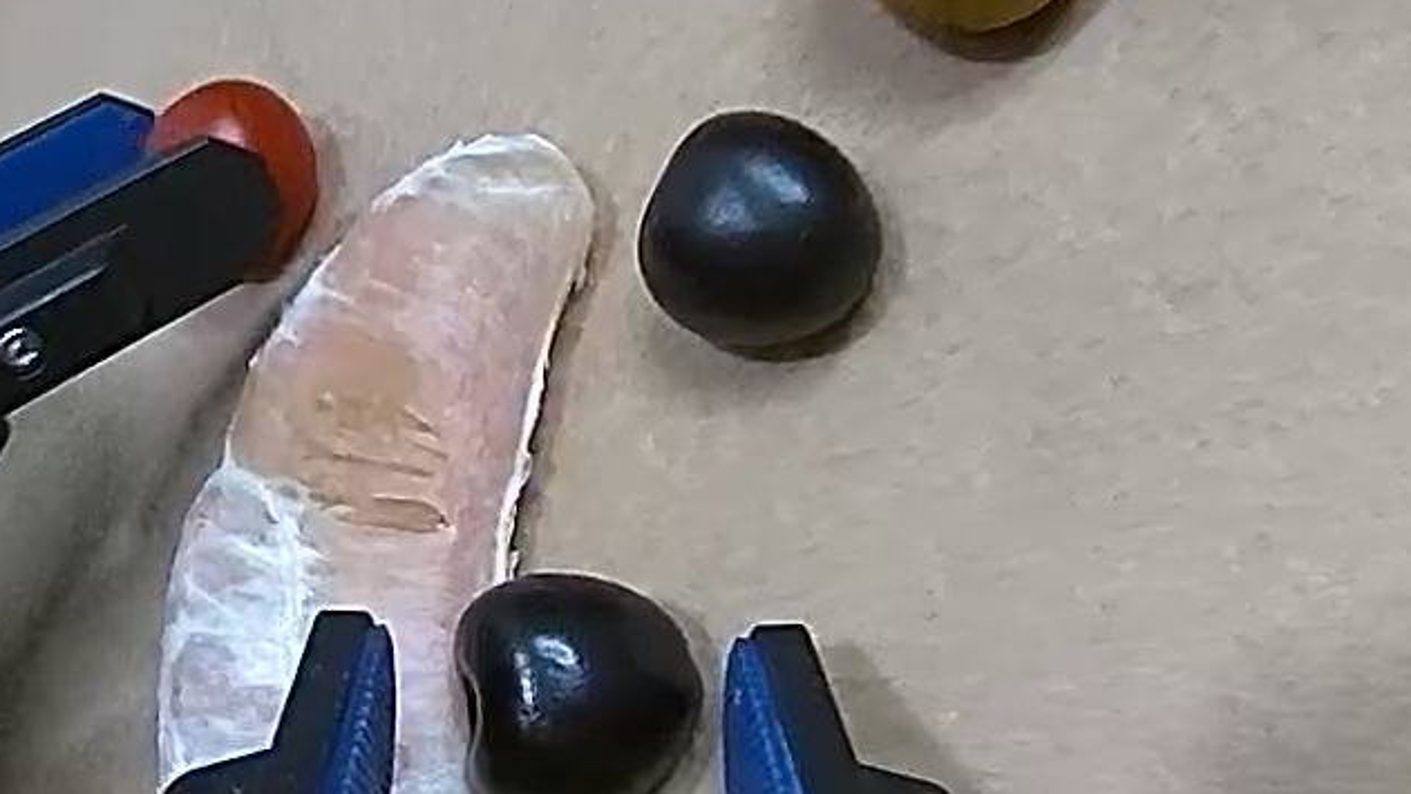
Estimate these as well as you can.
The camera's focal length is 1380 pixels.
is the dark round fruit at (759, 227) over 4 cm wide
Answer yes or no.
No.
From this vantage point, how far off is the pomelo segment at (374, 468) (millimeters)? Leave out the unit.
147
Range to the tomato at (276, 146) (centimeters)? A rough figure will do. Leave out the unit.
18
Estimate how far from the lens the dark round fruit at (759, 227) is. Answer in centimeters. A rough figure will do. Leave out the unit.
13
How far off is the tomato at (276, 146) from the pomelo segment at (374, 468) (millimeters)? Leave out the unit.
54
